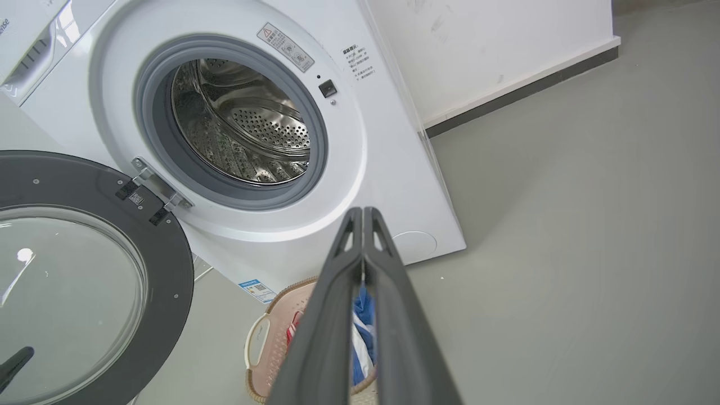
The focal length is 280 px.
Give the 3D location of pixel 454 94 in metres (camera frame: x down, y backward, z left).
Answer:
(-0.384, -1.005, -0.352)

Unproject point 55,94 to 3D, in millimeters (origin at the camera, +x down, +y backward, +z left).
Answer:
(-177, -442, 509)

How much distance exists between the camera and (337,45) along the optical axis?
0.384m

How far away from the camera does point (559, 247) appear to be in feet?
1.894

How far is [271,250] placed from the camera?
2.225ft

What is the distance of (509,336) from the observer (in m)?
0.509

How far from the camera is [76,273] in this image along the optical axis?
44.1 cm

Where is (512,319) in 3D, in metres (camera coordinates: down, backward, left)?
(0.232, -0.527, -0.299)

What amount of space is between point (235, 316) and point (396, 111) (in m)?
0.872

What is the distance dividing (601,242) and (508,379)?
33.2 centimetres

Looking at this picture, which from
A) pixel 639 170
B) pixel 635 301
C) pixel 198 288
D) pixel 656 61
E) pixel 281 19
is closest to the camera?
pixel 281 19

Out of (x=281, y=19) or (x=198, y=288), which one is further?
(x=198, y=288)

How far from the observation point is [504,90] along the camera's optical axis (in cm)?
97.7

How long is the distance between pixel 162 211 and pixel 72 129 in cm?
20.9

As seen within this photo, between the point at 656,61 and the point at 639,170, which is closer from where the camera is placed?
the point at 639,170

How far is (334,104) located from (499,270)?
49.5 cm

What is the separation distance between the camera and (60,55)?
1.326 feet

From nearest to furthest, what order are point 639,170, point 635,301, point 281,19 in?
point 281,19
point 635,301
point 639,170

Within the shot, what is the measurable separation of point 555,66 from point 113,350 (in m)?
1.397

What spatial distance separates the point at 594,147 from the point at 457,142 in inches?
16.06

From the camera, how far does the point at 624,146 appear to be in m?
0.665

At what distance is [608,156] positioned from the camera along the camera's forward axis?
66.8 centimetres

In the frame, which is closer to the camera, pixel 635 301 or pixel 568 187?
pixel 635 301
